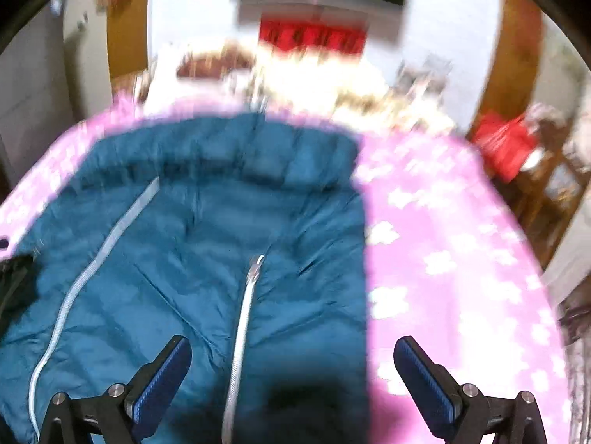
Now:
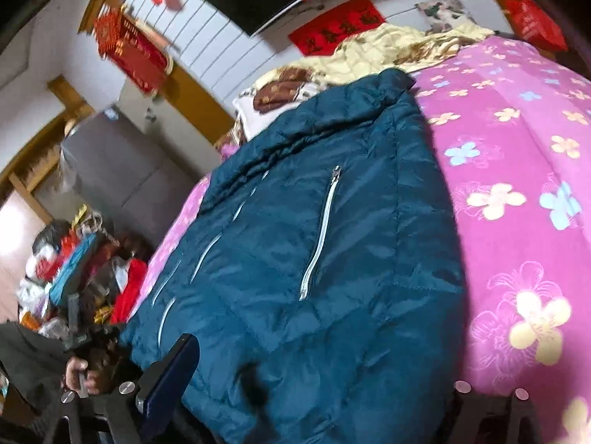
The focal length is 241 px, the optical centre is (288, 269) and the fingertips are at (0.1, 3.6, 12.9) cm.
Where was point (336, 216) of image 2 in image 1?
[252, 355]
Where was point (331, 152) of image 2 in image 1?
[250, 220]
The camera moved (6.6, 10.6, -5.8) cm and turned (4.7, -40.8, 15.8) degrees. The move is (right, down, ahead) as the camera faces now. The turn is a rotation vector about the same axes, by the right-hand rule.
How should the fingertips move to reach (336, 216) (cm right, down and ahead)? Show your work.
Match in image 1: (252, 355)
Lens distortion: small
Without the rotation = (252, 355) rotated by (-4.7, 40.8, -15.8) degrees = (479, 380)
Shift in y = 380 − 216 = 164 px
Pixels from centre = 380 − 269 = 111 px
Depth = (focal length × move down − pixels from centre × move ahead) / shift = (241 × 10.6 − 111 × (-5.8)) / 164 = (2554.6 − (-643.8)) / 164 = 3198.4 / 164 = 19.5 cm
Right of the camera = (x − centre x) × depth / focal length = (336 − 288) × 19.5 / 241 = 3.9 cm
Down from the camera = (y − centre y) × depth / focal length = (216 − 269) × 19.5 / 241 = -4.3 cm
From the fingertips = (right, down, depth) − fingertips = (3.9, -4.3, 19.5) − (0.1, 3.6, 12.9) = (3.8, -7.9, 6.6) cm
Is that point where the fingertips would close? no
